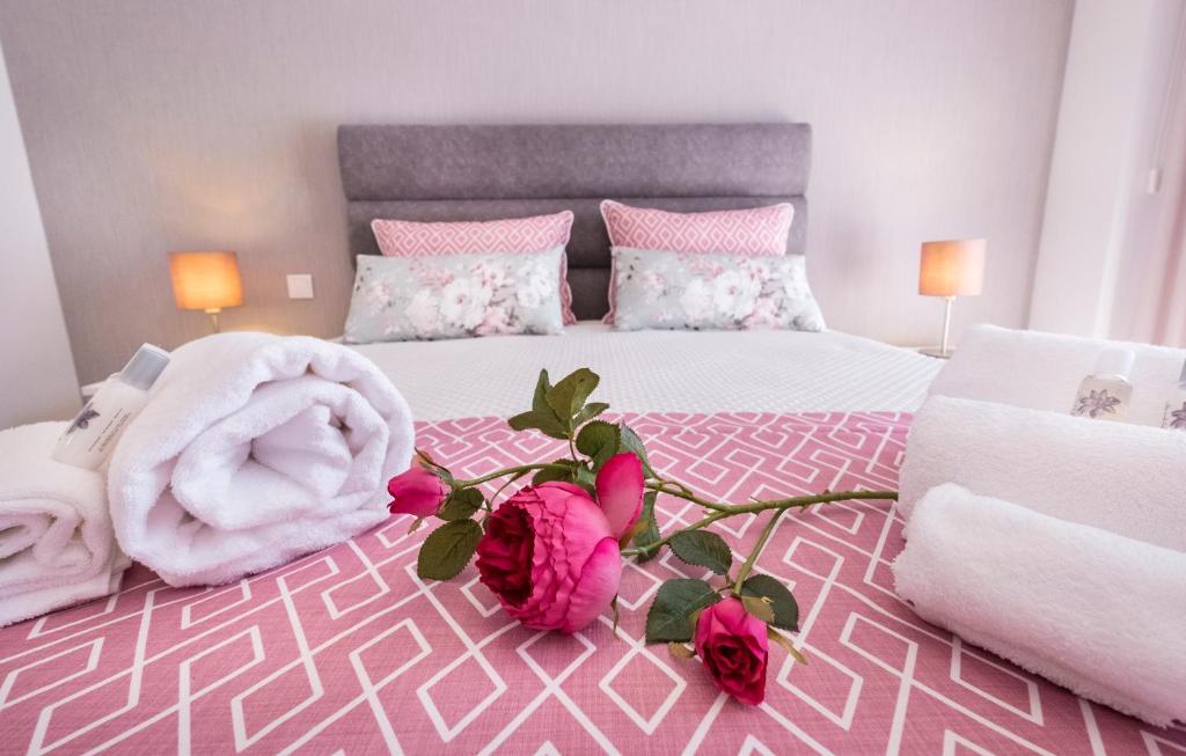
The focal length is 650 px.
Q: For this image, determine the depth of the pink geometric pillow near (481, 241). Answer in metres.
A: Looks like 1.886 m.
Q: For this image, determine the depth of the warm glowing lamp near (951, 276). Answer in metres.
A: Looks like 2.065 m.
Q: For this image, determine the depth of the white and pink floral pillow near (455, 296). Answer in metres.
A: Looks like 1.679 m.
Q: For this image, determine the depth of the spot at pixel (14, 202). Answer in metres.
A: Looks like 1.955 m.
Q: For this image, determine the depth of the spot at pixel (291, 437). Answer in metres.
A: Looks like 0.699 m.
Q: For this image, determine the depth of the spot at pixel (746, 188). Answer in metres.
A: Looks like 2.146 m.
